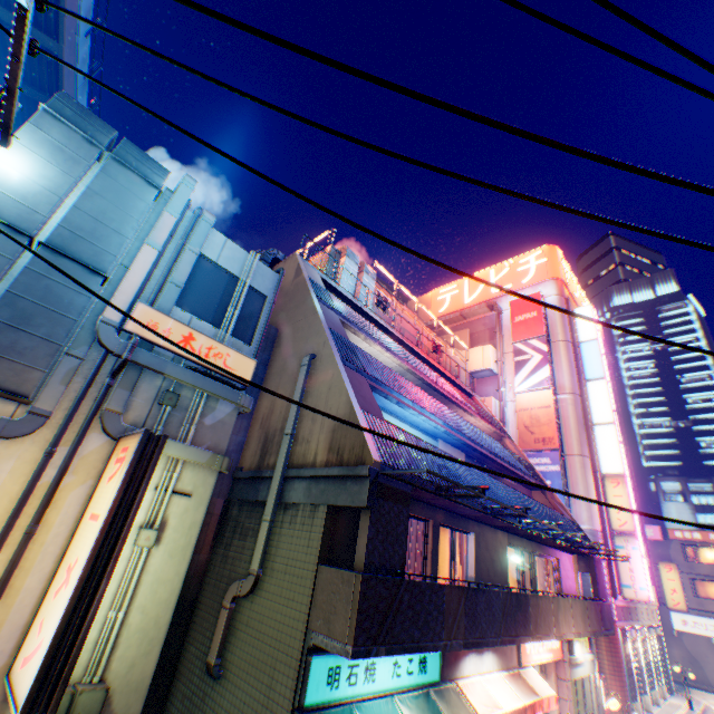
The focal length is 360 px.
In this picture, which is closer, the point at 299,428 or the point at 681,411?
the point at 299,428

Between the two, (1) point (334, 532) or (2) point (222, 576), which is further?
(2) point (222, 576)

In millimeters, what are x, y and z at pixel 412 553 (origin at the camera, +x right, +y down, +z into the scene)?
(1549, 5524, 10016)

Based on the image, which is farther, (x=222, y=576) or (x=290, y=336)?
(x=290, y=336)

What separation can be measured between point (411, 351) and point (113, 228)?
16931 mm

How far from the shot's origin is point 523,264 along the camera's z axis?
3359cm

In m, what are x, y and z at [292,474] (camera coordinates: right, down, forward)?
(-1.57, 2.88, 8.73)

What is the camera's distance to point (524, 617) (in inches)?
413

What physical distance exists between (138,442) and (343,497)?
3945 mm

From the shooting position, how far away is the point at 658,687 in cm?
2491

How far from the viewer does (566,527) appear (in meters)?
16.7

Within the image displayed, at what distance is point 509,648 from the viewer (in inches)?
454

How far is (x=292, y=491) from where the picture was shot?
28.1 feet

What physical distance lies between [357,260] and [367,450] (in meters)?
14.2

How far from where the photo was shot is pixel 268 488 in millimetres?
9297

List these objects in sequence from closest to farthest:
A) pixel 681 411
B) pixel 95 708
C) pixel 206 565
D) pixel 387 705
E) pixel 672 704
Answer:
1. pixel 95 708
2. pixel 387 705
3. pixel 206 565
4. pixel 672 704
5. pixel 681 411

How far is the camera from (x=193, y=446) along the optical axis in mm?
7402

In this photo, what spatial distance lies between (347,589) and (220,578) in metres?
4.41

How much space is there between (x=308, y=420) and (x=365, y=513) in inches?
123

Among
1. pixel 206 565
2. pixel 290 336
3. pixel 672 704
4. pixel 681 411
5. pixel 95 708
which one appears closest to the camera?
pixel 95 708

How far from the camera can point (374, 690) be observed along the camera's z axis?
23.8ft

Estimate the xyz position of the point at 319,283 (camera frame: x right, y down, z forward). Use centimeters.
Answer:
(-159, -310, 1516)

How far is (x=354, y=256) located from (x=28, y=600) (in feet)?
57.8
